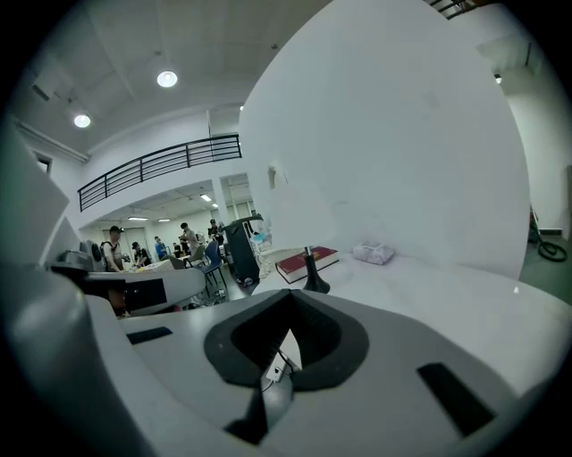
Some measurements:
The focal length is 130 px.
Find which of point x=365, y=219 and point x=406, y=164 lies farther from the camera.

The farther one is point x=365, y=219.

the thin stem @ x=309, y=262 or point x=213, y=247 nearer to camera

The thin stem @ x=309, y=262 is in front.

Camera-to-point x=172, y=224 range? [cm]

Close to 536 cm.

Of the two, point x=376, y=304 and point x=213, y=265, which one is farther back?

Farther: point x=213, y=265

